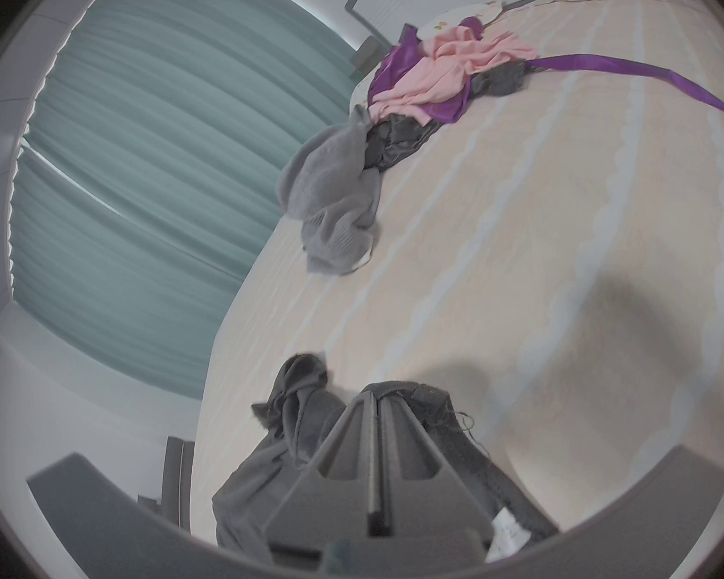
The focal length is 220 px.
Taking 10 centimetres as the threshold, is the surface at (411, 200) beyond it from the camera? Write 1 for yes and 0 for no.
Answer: 1
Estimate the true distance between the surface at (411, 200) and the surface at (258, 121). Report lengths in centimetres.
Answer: 136.5 centimetres
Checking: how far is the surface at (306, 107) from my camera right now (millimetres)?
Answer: 1070 millimetres
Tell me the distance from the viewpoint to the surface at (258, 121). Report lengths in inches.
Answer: 40.2 inches
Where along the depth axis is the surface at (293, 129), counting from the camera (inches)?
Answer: 44.0 inches
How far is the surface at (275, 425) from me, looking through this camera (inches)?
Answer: 7.8 inches
